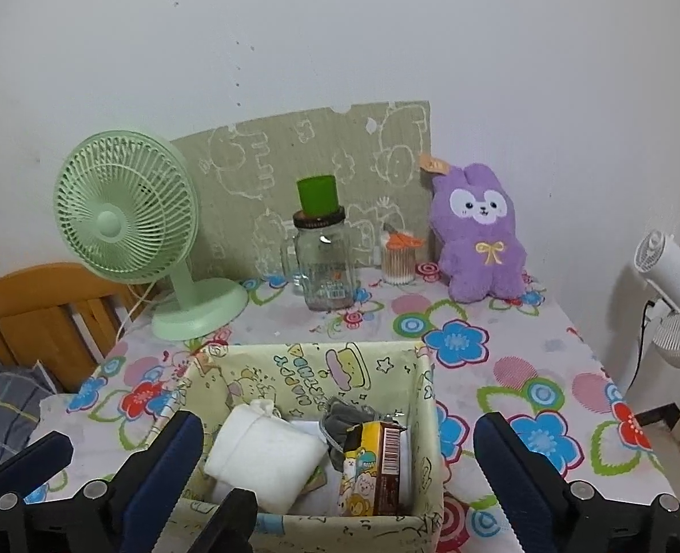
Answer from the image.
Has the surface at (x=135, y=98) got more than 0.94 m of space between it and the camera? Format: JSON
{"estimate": false}
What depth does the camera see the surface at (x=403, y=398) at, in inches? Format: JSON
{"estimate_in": 11.2}
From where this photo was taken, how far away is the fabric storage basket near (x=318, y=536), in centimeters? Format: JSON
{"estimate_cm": 14.8}
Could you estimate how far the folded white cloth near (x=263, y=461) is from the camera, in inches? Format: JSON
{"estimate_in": 8.9}
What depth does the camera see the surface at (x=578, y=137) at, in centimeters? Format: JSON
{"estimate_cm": 50.3}
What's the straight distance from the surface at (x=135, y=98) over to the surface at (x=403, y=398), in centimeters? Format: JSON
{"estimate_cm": 64.0}
